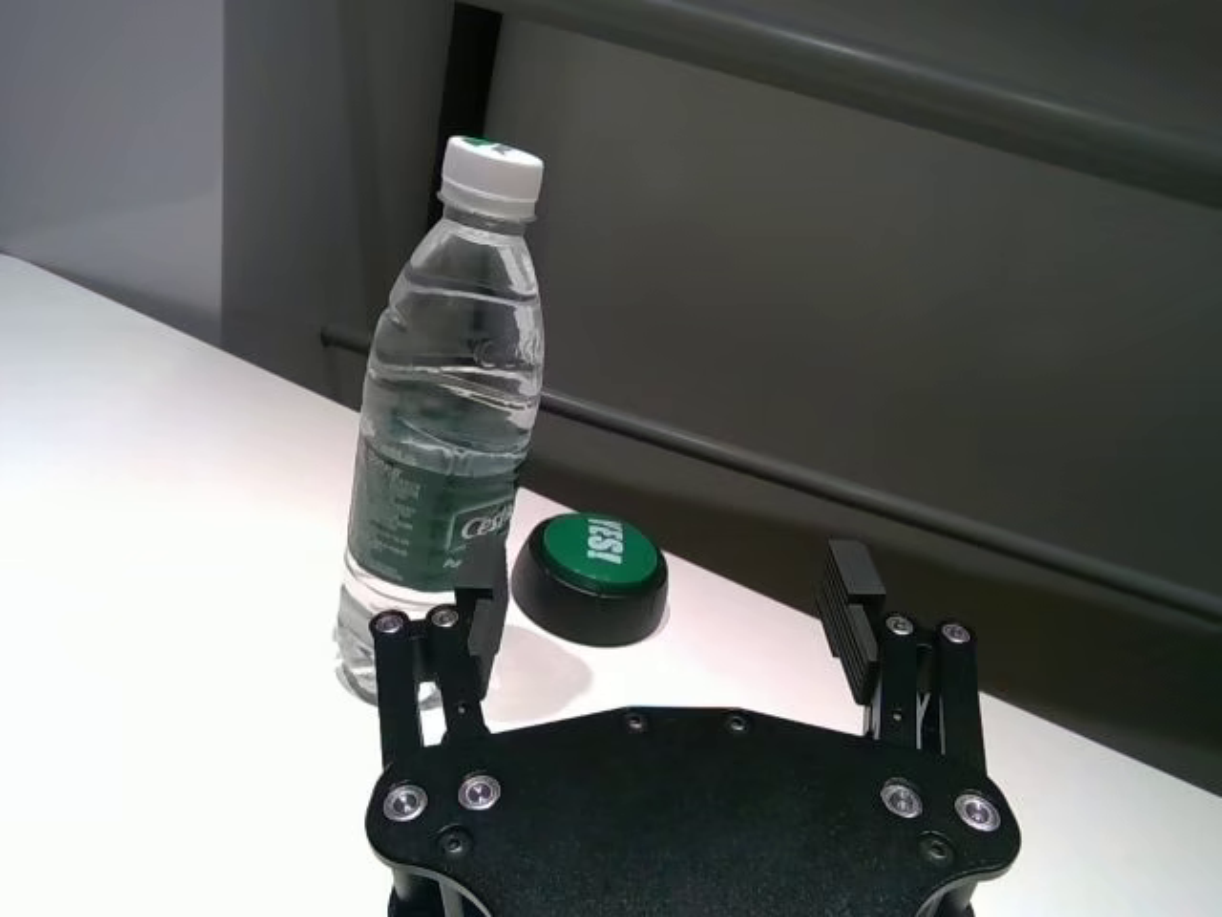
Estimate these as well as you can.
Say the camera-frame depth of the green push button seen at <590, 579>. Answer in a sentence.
Measured from the camera, the green push button seen at <590, 579> is 0.385 meters away.
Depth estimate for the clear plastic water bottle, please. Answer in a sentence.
The photo places the clear plastic water bottle at a depth of 0.239 meters.
